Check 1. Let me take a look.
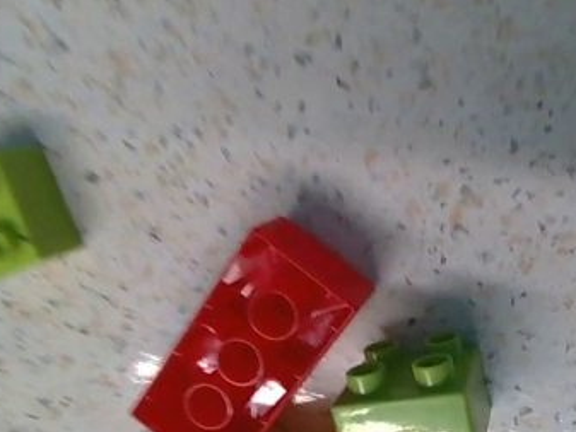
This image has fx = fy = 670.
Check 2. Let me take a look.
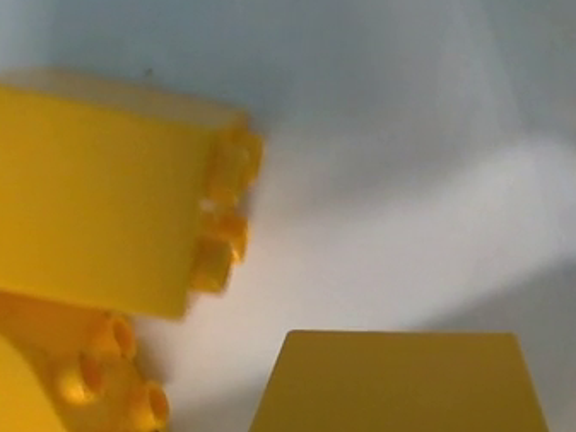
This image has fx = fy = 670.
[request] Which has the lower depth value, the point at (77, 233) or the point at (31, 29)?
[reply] point at (77, 233)
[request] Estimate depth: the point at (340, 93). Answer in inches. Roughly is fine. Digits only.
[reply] 5
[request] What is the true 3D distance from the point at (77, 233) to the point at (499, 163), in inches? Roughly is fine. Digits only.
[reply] 3
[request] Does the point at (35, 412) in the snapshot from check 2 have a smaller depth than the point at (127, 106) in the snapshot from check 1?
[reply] yes
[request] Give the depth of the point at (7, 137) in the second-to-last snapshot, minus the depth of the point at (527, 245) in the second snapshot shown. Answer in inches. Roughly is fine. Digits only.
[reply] 3
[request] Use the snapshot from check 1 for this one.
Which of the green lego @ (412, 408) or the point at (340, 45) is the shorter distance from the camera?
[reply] green lego @ (412, 408)
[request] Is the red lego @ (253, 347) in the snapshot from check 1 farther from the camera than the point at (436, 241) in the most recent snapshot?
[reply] yes
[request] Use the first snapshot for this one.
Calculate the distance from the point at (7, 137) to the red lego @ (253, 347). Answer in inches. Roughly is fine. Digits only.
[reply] 4
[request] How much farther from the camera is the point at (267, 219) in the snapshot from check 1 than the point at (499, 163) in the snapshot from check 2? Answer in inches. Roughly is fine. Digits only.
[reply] 2
